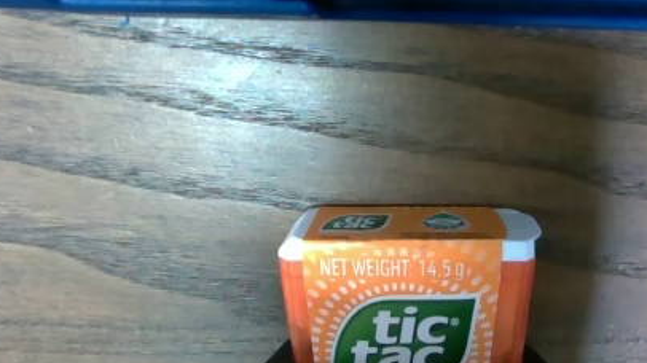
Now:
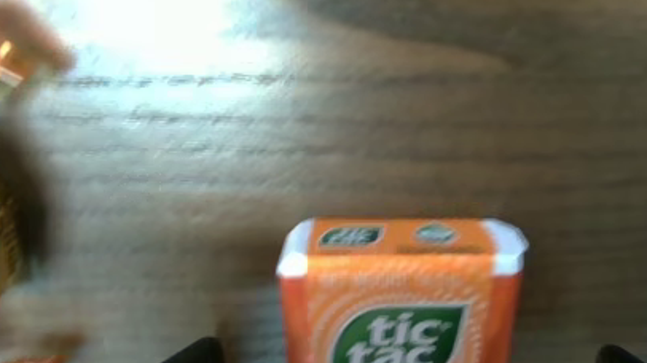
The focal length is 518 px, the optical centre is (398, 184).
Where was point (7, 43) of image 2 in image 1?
out of view
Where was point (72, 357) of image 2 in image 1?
out of view
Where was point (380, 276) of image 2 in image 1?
moved
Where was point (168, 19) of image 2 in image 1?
out of view
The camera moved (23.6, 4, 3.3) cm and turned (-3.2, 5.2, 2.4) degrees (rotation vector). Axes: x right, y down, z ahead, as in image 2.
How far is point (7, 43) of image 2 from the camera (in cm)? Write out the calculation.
Same point in image 1: out of view, so can't triangulate
Depth by eye ≈ 7.9 cm
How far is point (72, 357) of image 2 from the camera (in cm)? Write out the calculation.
Same point in image 1: out of view, so can't triangulate
Depth by eye ≈ 9.8 cm
